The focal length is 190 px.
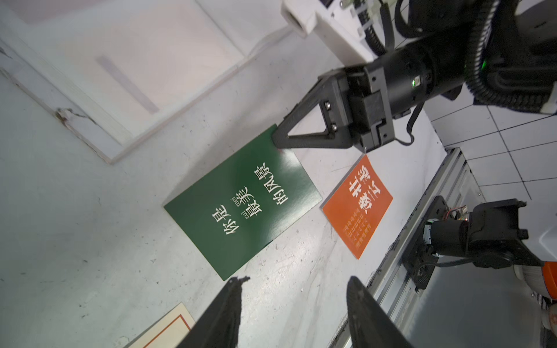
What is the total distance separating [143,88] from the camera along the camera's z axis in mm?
207

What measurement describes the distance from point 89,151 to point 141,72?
0.092 metres

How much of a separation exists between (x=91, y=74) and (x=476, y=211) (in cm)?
55.1

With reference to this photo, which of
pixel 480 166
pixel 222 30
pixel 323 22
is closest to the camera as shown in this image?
pixel 323 22

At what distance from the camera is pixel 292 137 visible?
201mm

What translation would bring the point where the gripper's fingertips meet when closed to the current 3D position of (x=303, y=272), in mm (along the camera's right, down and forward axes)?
(22, 72, 166)

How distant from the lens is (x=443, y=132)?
0.553 metres

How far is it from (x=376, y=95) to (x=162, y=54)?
0.233 meters

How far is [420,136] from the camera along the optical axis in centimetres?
46.0

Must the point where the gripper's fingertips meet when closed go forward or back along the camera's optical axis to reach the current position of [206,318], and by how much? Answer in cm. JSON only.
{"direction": "back", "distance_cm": 2.7}

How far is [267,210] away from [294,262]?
0.090 m

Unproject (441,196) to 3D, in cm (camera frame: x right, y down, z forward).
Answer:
(34.6, 4.7, 43.9)

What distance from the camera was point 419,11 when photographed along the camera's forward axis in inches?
6.48

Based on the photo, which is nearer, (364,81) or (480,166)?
(364,81)

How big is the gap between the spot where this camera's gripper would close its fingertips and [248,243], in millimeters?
128

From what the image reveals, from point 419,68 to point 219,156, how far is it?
0.218m

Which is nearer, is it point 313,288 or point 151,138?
point 151,138

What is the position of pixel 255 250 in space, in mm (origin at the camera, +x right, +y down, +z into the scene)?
(-35, 79, 217)

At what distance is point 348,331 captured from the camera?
27.9 cm

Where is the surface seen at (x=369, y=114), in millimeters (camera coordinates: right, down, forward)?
(68, -47, 163)

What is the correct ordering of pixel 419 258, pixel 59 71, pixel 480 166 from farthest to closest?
pixel 480 166 > pixel 419 258 > pixel 59 71

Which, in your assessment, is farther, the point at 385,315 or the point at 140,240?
the point at 140,240

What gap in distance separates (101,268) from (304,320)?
0.223 metres

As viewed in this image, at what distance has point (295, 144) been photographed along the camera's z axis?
201mm

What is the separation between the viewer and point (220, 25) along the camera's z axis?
258mm

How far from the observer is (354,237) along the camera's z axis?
31.2 cm

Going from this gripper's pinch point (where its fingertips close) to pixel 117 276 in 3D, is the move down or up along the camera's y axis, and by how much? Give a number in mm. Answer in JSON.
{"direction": "down", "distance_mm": 35}
